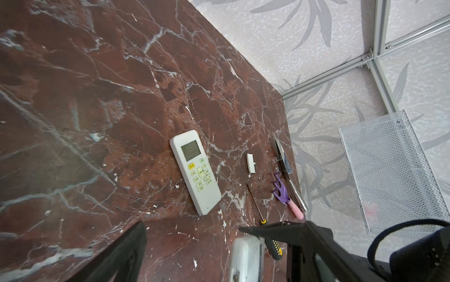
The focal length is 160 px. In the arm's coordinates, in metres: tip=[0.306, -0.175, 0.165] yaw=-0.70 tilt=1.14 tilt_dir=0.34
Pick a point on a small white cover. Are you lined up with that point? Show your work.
Small white cover: pixel (251, 162)
Where the gripper would land if lowered vertically: (124, 226)
Offset right in the picture ≈ 0.281 m
Offset up in the picture ≈ 0.136 m
Picture right, in the arm's axes = (cos(yaw), sin(yaw)) = (cos(-0.70), sin(-0.70)) = (0.765, -0.644)
Picture up, in the arm's axes = (-sin(yaw), cos(yaw)) = (0.644, 0.765)
Move = offset right × picture right + offset up × picture up = 0.281 × (0.765, -0.644) + 0.136 × (0.644, 0.765) = (0.303, -0.077) m
Target = tip + move = (0.306, -0.175) + (0.303, -0.077) = (0.609, -0.252) m
Distance to move = √(0.303² + (-0.077)²) = 0.313 m
Lined up (within 0.02 m)? 0.313 ≥ 0.02, so no
